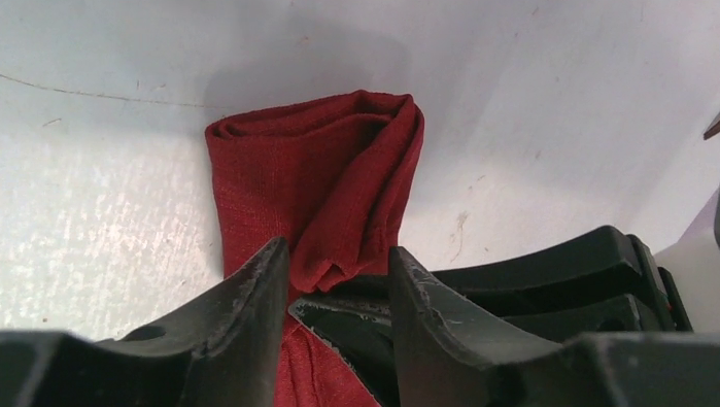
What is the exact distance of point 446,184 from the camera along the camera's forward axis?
10.14 inches

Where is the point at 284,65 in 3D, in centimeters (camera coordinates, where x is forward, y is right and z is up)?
(15.8, -2.7, 5.0)

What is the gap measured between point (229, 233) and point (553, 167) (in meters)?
0.25

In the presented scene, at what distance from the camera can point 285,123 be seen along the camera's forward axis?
0.16m

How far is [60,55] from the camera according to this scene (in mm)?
117

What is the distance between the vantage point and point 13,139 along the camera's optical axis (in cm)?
12.0

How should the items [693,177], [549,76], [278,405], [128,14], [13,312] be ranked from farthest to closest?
[693,177] > [549,76] > [278,405] > [13,312] > [128,14]

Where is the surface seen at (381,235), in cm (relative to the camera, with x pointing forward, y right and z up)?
(16.5, 0.8, -1.2)

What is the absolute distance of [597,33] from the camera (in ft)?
0.88

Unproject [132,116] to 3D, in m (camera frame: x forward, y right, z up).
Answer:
(0.136, -0.072, 0.027)

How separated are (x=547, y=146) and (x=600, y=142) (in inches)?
2.98

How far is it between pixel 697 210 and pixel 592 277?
681 mm

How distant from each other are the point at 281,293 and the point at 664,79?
0.38m

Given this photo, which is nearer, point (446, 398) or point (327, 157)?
point (446, 398)

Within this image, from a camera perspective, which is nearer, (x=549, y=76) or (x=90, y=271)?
(x=90, y=271)

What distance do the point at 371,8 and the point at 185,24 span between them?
0.07 meters

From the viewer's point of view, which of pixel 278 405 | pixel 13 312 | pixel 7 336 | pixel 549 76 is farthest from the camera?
pixel 549 76

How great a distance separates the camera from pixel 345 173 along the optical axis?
0.17 m

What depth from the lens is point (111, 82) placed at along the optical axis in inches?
5.03

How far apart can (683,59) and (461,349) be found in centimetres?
40.8

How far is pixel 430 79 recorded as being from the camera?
206 millimetres

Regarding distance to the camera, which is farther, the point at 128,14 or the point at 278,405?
the point at 278,405

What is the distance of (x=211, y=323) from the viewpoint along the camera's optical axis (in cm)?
8.0
